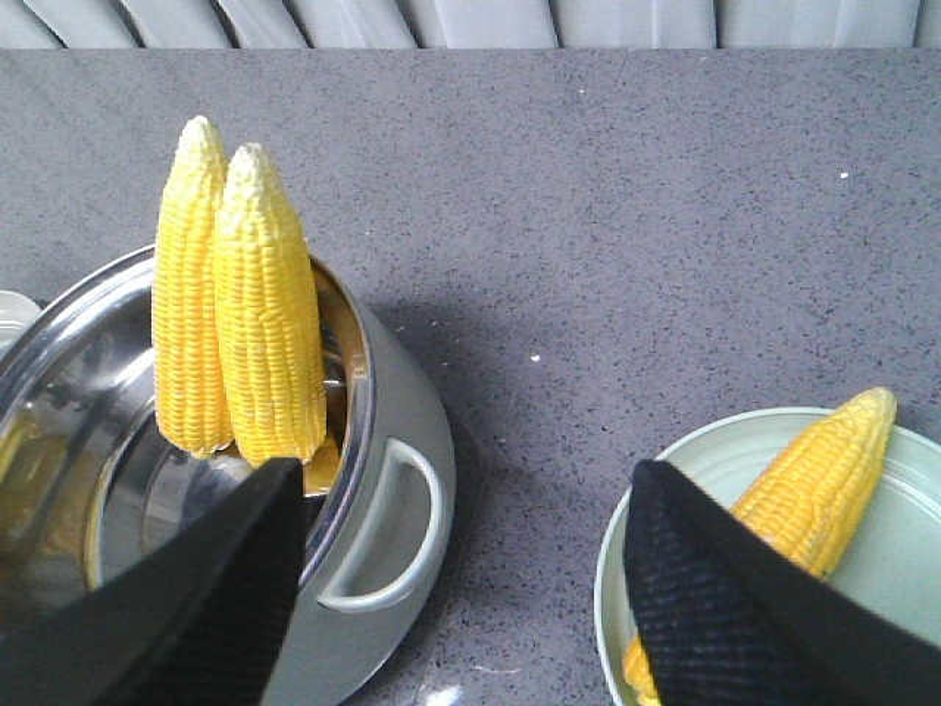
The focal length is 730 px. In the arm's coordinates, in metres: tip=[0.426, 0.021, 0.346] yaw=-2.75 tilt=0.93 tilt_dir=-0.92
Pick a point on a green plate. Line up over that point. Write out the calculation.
Green plate: at (890, 567)
Going straight down, the gripper lands at: (643, 671)
Gap right in the picture ≈ 0.118 m
Gap up in the picture ≈ 0.042 m
Picture right, in the arm's axes = (cos(yaw), sin(yaw)) = (cos(-2.75), sin(-2.75)) = (-0.924, -0.382)
Picture up, in the arm's axes = (-sin(yaw), cos(yaw)) = (0.382, -0.924)
Move = gap right × picture right + gap up × picture up = 0.118 × (-0.924, -0.382) + 0.042 × (0.382, -0.924) = (-0.093, -0.084) m
New position = tip + move = (0.426, 0.021) + (-0.093, -0.084) = (0.333, -0.063) m
Distance to move = √((-0.093)² + (-0.084)²) = 0.125 m
Lined up before moving (within 0.02 m)? 0.125 ≥ 0.02, so no
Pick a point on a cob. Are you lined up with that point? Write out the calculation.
Cob: at (804, 506)
Going straight down, the gripper lands at: (643, 671)
Gap right in the picture ≈ 0.080 m
Gap up in the picture ≈ 0.060 m
Picture right, in the arm's axes = (cos(yaw), sin(yaw)) = (cos(-2.75), sin(-2.75)) = (-0.924, -0.382)
Picture up, in the arm's axes = (-sin(yaw), cos(yaw)) = (0.382, -0.924)
Move = gap right × picture right + gap up × picture up = 0.080 × (-0.924, -0.382) + 0.060 × (0.382, -0.924) = (-0.051, -0.086) m
New position = tip + move = (0.426, 0.021) + (-0.051, -0.086) = (0.375, -0.065) m
Distance to move = √((-0.051)² + (-0.086)²) = 0.100 m
Lined up (within 0.02 m)? 0.100 ≥ 0.02, so no
